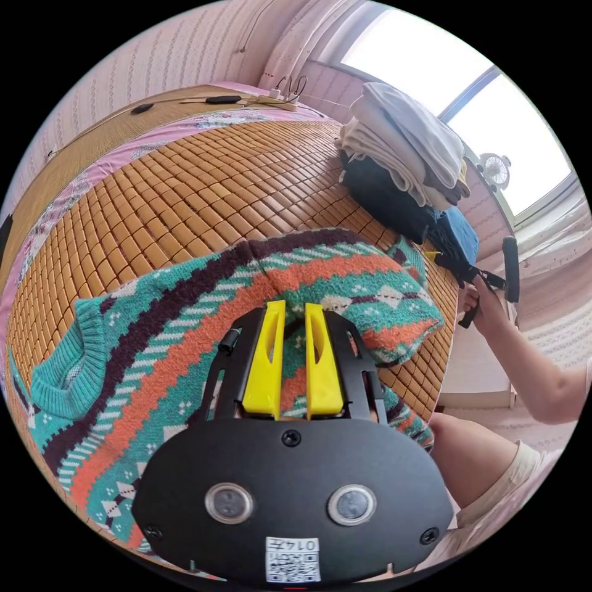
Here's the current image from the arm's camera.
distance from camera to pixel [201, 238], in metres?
0.236
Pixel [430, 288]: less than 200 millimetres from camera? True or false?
False
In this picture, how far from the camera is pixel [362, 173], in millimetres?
365
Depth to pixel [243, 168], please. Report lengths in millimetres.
316
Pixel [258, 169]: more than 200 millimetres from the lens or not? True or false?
True
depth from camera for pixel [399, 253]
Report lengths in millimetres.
379
